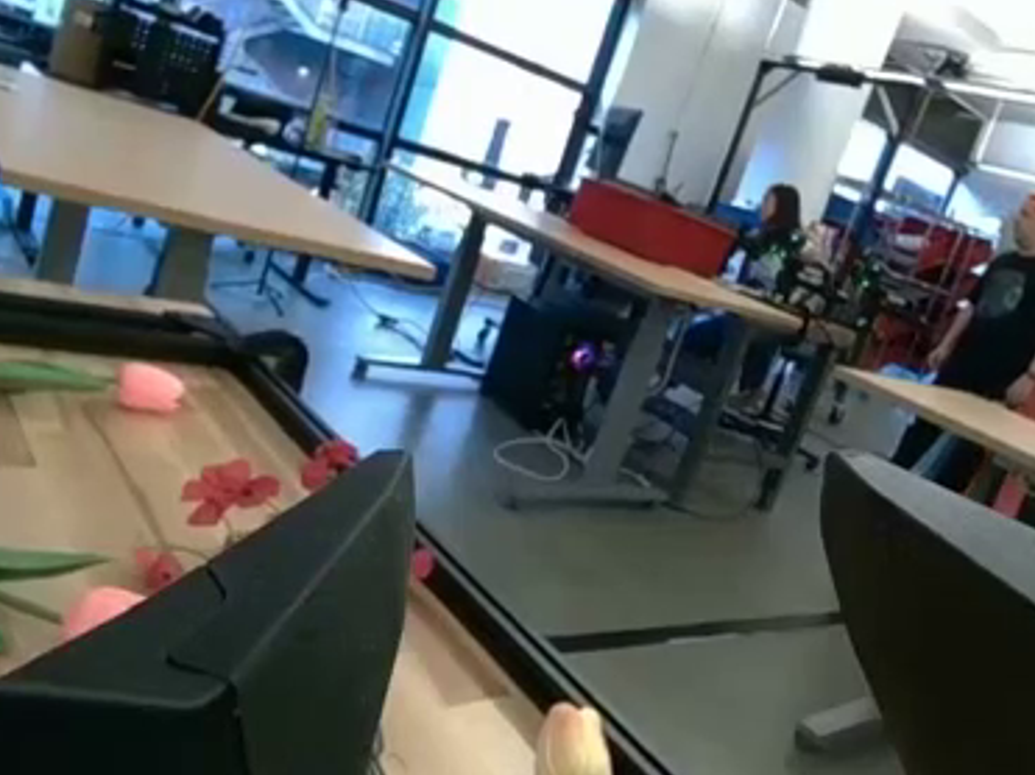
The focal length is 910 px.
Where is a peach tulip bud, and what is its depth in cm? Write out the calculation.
Position in the image: (570, 740)
Endpoints: (537, 756), (609, 756)
Size in pixels = 609 - 537 = 72 px
Actual size: about 3.2 cm
Depth = focal length * actual size / size in pixels = 910 * 3.2 / 72 = 40.4 cm
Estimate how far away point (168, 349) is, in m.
0.754
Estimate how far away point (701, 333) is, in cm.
357.9
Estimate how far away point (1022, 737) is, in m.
0.070
